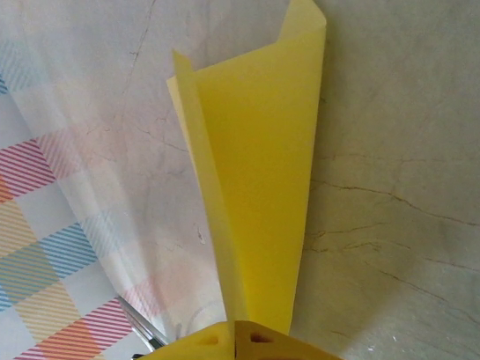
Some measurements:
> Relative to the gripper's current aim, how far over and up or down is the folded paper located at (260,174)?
right: 0.7 centimeters / up: 3.9 centimeters
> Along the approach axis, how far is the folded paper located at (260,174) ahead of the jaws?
about 2.2 centimeters
